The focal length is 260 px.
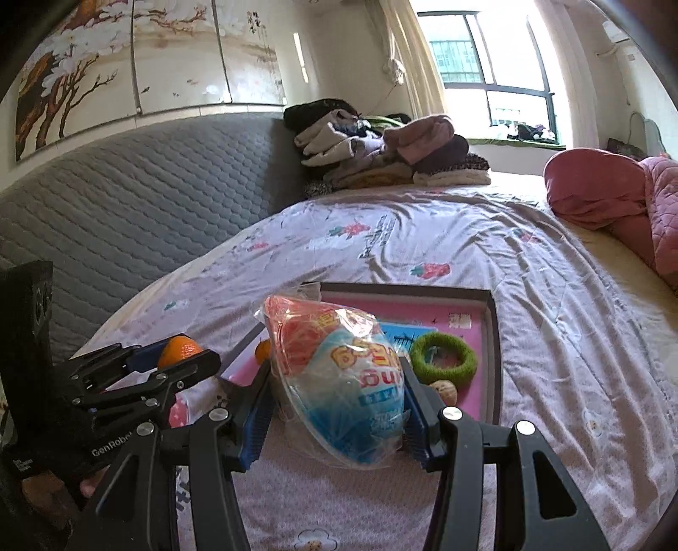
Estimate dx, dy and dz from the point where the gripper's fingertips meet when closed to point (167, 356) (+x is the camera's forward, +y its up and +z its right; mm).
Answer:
(24, -6, -121)

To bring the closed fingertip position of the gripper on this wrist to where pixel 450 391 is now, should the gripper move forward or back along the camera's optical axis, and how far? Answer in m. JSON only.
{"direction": "forward", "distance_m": 0.070}

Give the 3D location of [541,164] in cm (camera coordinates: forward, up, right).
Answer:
(179.7, 137.2, 212.1)

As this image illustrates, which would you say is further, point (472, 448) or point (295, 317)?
point (295, 317)

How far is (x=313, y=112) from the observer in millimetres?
1214

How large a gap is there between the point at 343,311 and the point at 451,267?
0.404 meters

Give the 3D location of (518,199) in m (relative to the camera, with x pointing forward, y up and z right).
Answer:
(0.672, 0.326, 0.608)

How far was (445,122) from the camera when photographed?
36.44 inches

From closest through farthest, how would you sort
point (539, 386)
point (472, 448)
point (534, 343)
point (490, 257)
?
1. point (472, 448)
2. point (539, 386)
3. point (534, 343)
4. point (490, 257)

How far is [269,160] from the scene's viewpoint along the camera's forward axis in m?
1.165

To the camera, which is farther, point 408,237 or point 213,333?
point 408,237

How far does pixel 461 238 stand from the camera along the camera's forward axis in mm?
519

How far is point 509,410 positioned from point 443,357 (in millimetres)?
98

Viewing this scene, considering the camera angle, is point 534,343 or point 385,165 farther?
point 385,165

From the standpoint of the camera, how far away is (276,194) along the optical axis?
1204mm

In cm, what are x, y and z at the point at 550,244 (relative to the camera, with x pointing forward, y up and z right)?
(41.6, 11.4, 46.5)

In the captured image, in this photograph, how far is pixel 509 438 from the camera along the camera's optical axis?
0.063 m

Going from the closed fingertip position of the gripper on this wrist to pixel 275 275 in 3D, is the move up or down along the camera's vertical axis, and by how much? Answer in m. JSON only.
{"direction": "up", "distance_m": 0.082}

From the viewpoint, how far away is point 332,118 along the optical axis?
1.189 meters

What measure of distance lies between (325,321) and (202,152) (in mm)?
1092

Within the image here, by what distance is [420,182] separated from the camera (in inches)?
43.31

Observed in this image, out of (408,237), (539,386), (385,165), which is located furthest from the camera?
(385,165)

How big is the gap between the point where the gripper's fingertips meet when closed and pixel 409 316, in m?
0.241

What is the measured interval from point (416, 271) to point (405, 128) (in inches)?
38.29

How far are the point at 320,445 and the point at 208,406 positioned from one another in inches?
10.35

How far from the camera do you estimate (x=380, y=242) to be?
579 mm

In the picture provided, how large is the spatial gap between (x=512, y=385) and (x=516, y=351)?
0.182ft
